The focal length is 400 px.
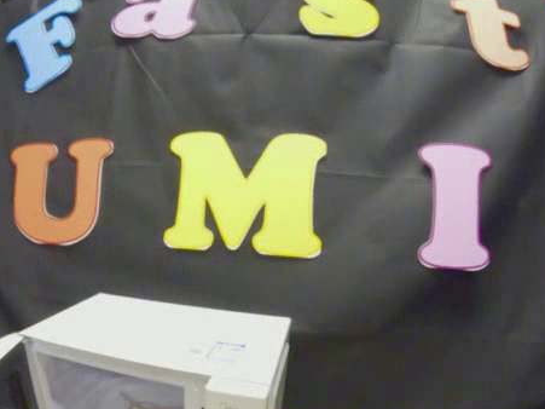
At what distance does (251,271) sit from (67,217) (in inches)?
19.97

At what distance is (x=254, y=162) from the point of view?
0.878 metres

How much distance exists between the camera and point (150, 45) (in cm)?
88.5

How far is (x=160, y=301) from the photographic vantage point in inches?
34.16

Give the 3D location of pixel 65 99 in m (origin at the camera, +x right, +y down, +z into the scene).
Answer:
(-0.534, -0.352, 0.914)

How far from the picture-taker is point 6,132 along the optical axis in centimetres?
93.8

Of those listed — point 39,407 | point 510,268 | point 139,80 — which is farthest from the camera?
point 139,80

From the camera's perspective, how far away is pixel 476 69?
31.98 inches

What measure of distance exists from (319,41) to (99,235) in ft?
2.521

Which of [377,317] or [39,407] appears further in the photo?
[377,317]

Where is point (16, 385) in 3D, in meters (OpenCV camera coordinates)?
(-0.390, 0.298, 0.433)

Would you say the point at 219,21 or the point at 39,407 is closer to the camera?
the point at 39,407

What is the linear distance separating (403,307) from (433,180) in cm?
33.0

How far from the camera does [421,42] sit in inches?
33.04

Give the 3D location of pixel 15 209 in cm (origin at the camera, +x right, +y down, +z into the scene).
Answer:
(-71.8, -1.8, 92.5)

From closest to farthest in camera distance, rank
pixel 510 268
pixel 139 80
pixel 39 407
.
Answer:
pixel 39 407 < pixel 510 268 < pixel 139 80

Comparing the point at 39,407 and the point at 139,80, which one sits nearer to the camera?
the point at 39,407

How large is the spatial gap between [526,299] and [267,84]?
32.93 inches

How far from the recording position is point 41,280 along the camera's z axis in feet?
2.962

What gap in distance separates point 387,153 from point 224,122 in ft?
1.233

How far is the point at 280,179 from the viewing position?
0.875 metres

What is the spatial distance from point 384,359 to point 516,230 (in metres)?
0.473

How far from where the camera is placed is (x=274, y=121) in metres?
0.885
